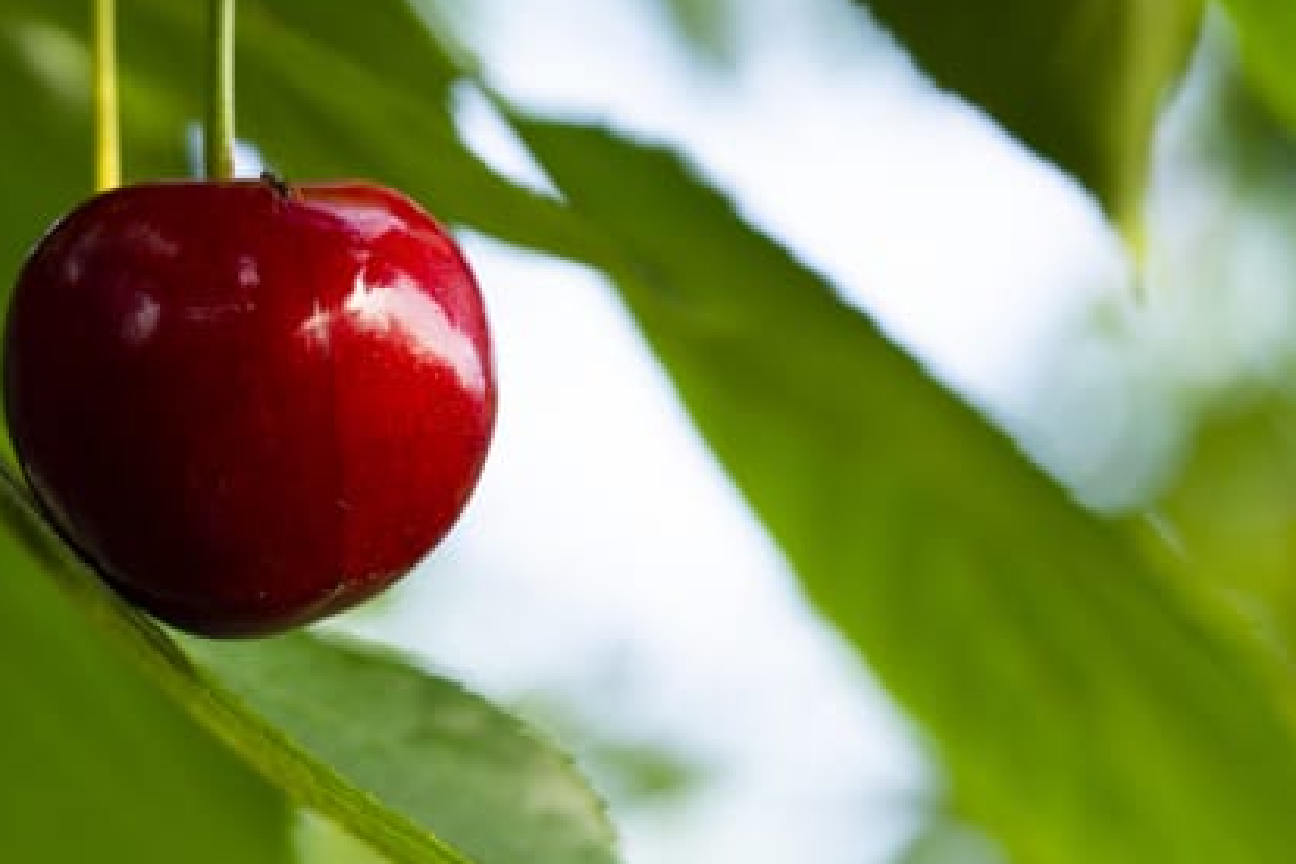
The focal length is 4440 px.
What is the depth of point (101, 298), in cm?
21.6
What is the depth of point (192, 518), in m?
0.21
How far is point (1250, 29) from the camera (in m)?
0.28
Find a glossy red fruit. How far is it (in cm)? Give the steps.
Pixel: (248, 396)
Edge pixels: (4, 364), (493, 421)
Apparent size = √((493 - 4)² + (421 - 364)²) = 492 px
Physical size ≈ 2.4 cm
Depth = focal length · physical size / apparent size = 4440 · 2.4 / 492 = 21.7 cm
